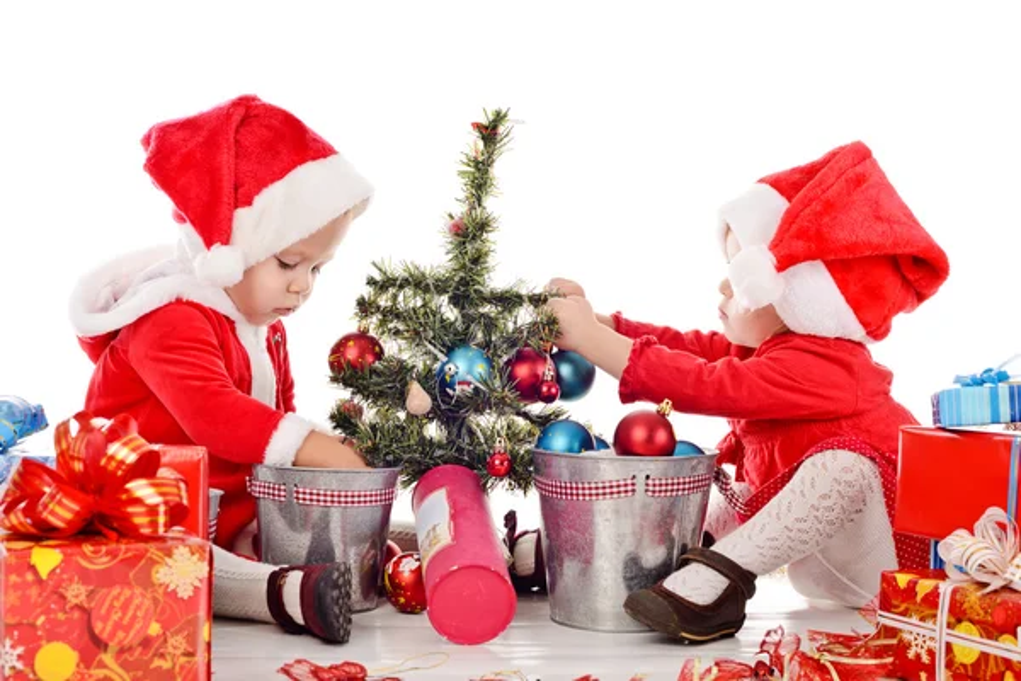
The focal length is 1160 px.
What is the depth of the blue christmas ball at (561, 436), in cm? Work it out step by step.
Endpoints: (536, 442), (594, 441)
Real size ≈ 8.0 cm
Size in pixels = sqrt((594 - 536)^2 + (442 - 441)^2) = 58 px
Depth = focal length * real size / size in pixels = 1160 * 8.0 / 58 = 160.0 cm
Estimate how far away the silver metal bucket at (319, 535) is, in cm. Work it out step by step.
Endpoints: (248, 489), (396, 489)
Real size ≈ 20.3 cm
Size in pixels = 396 - 248 = 148 px
Depth = focal length * real size / size in pixels = 1160 * 20.3 / 148 = 159.1 cm
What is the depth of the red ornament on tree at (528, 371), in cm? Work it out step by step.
Endpoints: (527, 346), (528, 403)
Real size ≈ 8.2 cm
Size in pixels = sqrt((528 - 527)^2 + (403 - 346)^2) = 57 px
Depth = focal length * real size / size in pixels = 1160 * 8.2 / 57 = 166.9 cm
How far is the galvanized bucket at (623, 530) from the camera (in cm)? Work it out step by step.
Endpoints: (533, 478), (713, 478)
Real size ≈ 23.6 cm
Size in pixels = 713 - 533 = 180 px
Depth = focal length * real size / size in pixels = 1160 * 23.6 / 180 = 152.1 cm
